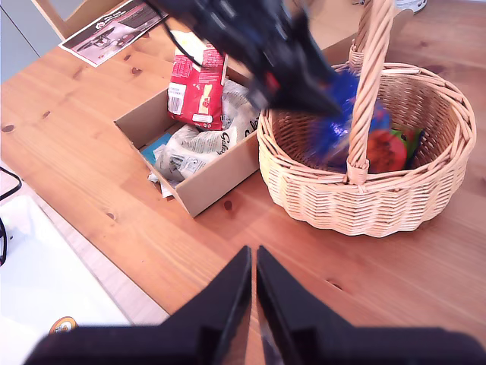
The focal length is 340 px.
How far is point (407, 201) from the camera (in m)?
0.33
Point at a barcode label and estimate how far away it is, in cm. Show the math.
Location: (176, 91)
Edges: (172, 113), (177, 83)
Span in pixels = sqrt((177 - 172)^2 + (113 - 83)^2) = 30 px
True span: about 4.5 cm
Distance = focal length * true span / span in pixels = 340 * 4.5 / 30 = 51.0 cm
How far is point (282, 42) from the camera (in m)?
0.28
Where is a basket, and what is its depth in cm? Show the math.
Location: (357, 201)
Edges: (297, 219), (434, 74)
Span in pixels = sqrt((434 - 297)^2 + (219 - 74)^2) = 199 px
True span: about 21.1 cm
Distance = focal length * true span / span in pixels = 340 * 21.1 / 199 = 36.1 cm
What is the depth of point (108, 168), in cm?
57.4
